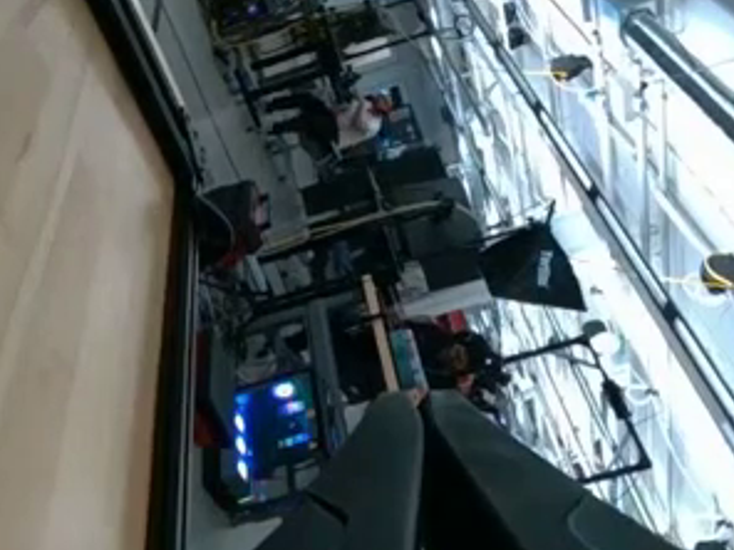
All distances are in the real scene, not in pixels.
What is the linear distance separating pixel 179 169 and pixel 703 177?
4198 millimetres

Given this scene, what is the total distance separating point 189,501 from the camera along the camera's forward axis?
534 millimetres

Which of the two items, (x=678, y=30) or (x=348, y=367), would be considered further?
(x=678, y=30)

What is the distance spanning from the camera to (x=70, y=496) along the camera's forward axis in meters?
0.392

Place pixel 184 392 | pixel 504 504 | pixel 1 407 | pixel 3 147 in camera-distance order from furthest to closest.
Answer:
pixel 184 392 → pixel 3 147 → pixel 1 407 → pixel 504 504

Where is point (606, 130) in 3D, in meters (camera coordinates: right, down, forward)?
(1.450, -0.881, 5.033)

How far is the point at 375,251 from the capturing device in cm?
404.5

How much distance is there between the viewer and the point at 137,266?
60.2 centimetres

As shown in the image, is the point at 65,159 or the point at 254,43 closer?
the point at 65,159

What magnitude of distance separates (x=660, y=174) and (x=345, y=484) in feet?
16.397

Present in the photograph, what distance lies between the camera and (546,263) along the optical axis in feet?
11.042

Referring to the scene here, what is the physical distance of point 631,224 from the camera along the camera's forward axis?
5169mm

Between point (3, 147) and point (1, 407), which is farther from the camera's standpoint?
point (3, 147)

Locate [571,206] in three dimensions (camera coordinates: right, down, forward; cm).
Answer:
(129.3, -43.1, 523.6)

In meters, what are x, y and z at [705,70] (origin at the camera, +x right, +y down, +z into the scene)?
(1.693, -1.024, 4.168)

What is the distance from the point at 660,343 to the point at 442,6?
97.53 inches

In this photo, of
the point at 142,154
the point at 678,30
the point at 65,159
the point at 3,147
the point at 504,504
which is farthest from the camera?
the point at 678,30

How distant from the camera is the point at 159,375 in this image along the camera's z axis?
1.907 ft

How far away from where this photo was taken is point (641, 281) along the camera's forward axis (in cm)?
494.1

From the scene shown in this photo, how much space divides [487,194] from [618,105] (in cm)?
93.1

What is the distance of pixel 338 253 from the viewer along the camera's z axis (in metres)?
4.220

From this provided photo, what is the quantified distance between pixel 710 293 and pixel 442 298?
1691 millimetres

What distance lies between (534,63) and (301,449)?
3091mm
